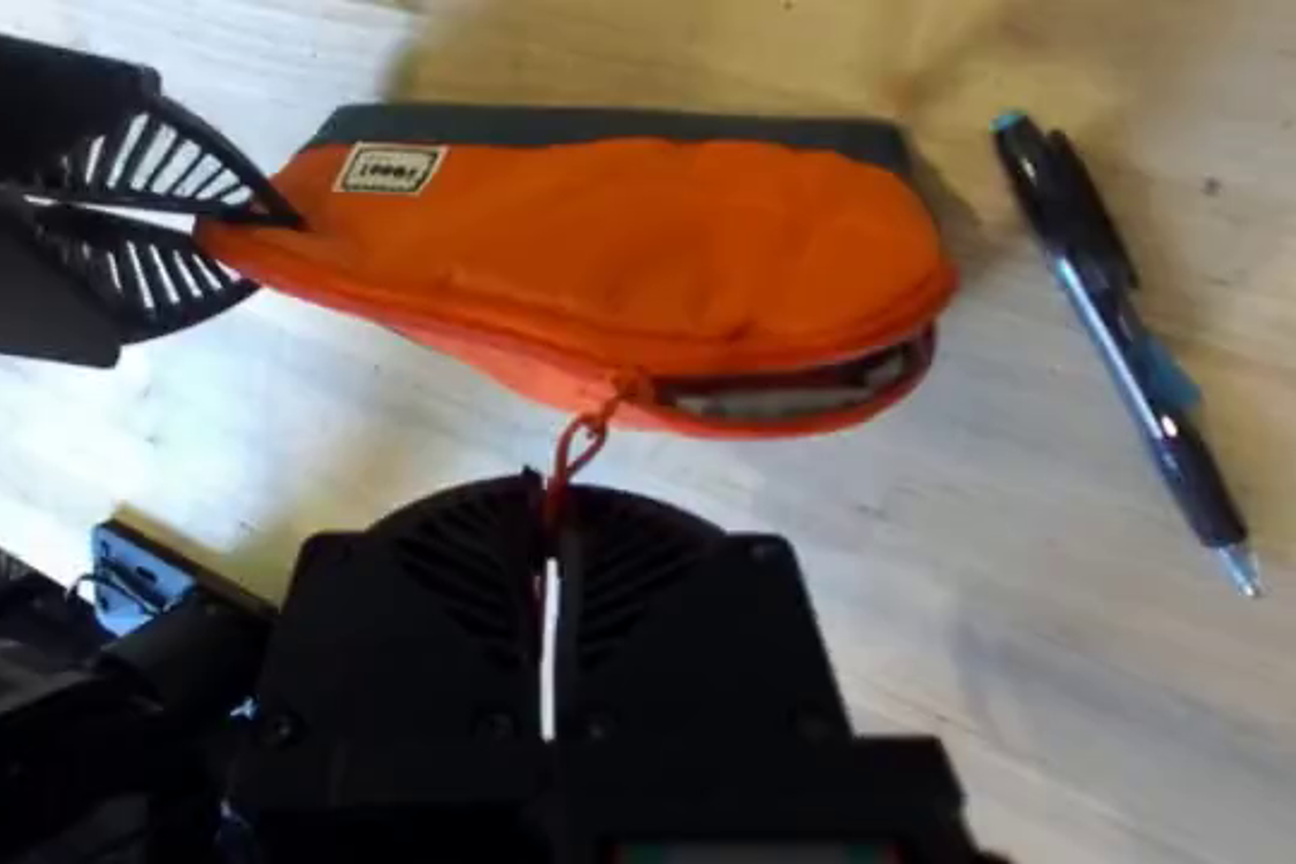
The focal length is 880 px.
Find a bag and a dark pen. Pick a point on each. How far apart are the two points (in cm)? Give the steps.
Bag: at (685, 265), depth ~ 22.0 cm
Dark pen: at (1069, 219), depth ~ 23.5 cm
Offset in the image plane ~ 10.7 cm
Depth offset = 23.5 - 22.0 = 1.5 cm
Total distance = sqrt(offset in the image plane**2 + depth offset**2) = sqrt(10.7**2 + 1.5**2) = 10.8 cm
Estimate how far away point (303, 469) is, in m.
0.42
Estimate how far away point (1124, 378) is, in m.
0.24
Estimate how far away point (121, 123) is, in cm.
24.4
